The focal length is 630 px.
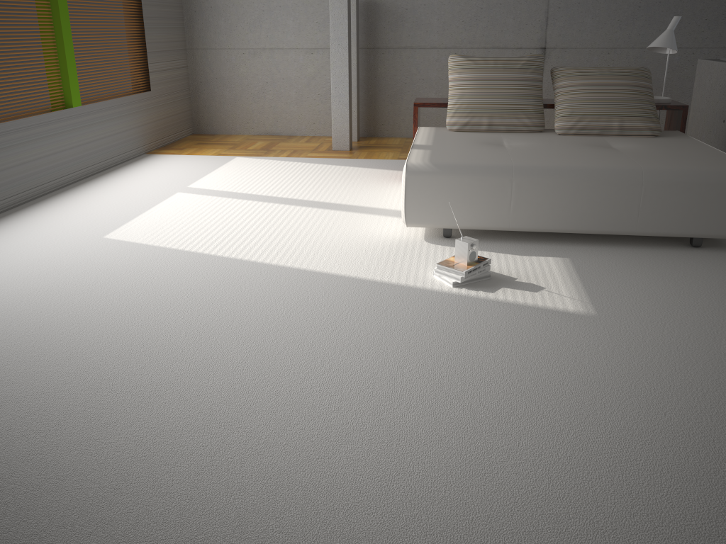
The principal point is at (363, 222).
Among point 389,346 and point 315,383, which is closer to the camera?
point 315,383

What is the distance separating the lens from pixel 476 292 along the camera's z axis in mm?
3313

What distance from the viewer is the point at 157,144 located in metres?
7.29

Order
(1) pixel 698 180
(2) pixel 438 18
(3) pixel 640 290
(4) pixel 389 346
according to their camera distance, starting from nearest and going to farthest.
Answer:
1. (4) pixel 389 346
2. (3) pixel 640 290
3. (1) pixel 698 180
4. (2) pixel 438 18

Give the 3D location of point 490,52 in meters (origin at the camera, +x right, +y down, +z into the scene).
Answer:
(1.52, -2.02, 7.49)

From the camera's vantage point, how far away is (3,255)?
12.8 ft

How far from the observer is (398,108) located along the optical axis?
7.84 meters

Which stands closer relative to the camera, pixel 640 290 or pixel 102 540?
pixel 102 540

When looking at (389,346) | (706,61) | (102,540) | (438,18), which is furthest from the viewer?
(438,18)

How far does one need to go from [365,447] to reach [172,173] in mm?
4557

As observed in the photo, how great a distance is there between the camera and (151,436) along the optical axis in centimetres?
216

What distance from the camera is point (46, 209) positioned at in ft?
16.1

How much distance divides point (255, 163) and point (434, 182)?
2952mm

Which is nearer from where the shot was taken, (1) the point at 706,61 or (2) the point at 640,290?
(2) the point at 640,290

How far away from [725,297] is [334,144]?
464 cm

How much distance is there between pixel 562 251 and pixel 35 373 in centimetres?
294

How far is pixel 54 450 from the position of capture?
2096 millimetres

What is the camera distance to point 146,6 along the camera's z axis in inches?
272

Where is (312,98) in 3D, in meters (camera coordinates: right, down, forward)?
(-0.64, -1.56, 7.96)

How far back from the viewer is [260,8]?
7.72 metres

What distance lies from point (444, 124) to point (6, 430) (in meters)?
6.37

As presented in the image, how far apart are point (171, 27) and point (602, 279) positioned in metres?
6.07

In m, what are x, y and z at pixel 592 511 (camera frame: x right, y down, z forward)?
(0.67, 0.84, 1.82)
